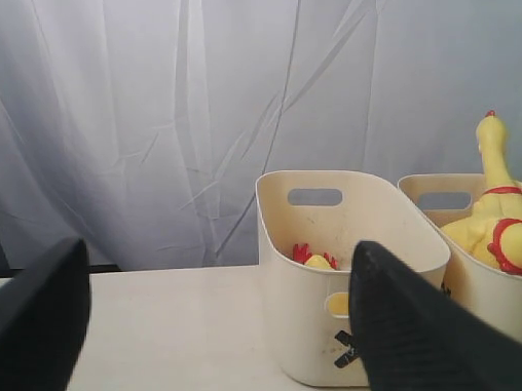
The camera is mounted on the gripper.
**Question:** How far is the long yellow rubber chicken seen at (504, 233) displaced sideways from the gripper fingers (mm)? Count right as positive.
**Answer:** +257

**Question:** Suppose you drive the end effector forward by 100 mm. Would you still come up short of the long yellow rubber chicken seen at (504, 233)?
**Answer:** Yes.

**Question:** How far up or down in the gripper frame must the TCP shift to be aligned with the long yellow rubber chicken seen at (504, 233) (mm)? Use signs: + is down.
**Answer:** +170

